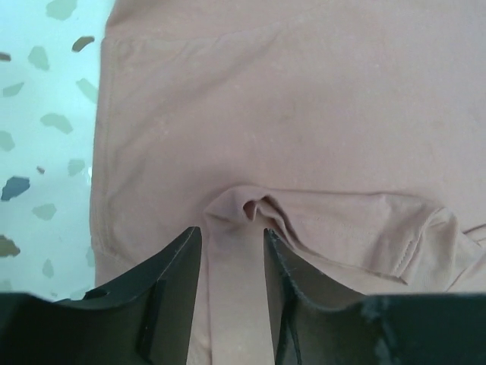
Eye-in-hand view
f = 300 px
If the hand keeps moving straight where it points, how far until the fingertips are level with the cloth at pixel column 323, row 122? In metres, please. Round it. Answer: That'd be 0.08 metres.
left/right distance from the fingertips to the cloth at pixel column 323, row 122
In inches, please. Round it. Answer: Should be 2 inches to the right.
